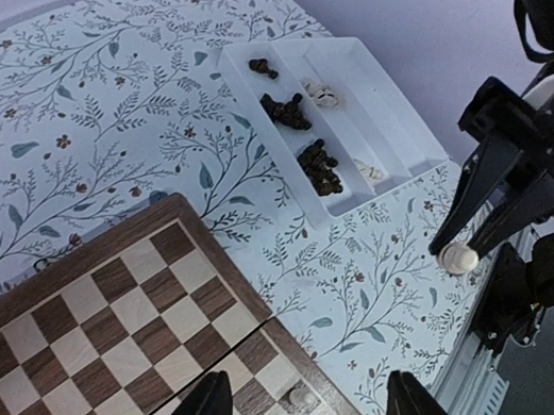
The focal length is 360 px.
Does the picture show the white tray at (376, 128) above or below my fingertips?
above

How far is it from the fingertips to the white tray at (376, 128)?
43.5 cm

